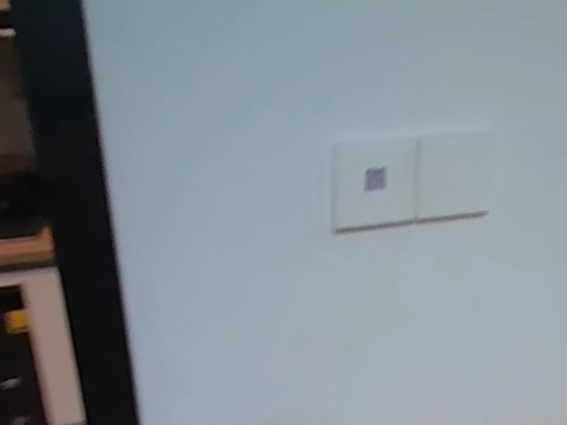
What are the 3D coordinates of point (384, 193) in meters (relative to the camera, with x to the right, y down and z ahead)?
(0.100, -0.019, 0.542)

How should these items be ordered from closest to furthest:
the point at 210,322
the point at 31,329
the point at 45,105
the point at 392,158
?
the point at 45,105 → the point at 392,158 → the point at 210,322 → the point at 31,329

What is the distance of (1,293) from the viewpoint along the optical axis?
2126 millimetres

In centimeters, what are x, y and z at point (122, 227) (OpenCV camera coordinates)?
(-14.6, 1.4, 49.6)

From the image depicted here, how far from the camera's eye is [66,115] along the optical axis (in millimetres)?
548

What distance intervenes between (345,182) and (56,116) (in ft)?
0.928

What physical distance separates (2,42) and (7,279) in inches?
76.16

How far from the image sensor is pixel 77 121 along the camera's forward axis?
588mm

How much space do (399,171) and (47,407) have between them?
229.3 cm

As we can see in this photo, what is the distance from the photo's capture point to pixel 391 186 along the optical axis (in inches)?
21.34

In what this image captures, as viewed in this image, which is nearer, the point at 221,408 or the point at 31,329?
the point at 221,408

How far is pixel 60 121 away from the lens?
1.773ft

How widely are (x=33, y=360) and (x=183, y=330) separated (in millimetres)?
1909

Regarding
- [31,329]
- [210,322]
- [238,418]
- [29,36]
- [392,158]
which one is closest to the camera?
[29,36]

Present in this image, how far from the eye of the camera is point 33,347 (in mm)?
2197

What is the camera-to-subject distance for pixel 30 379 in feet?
7.572

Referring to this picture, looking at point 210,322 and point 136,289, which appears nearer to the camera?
point 136,289

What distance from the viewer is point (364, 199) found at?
1.752 ft

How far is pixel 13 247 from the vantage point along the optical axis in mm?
2164

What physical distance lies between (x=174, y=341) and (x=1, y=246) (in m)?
1.832

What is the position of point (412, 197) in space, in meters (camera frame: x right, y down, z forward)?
(0.131, -0.016, 0.556)

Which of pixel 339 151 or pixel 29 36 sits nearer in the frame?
pixel 29 36

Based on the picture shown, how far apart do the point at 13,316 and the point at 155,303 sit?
1688mm
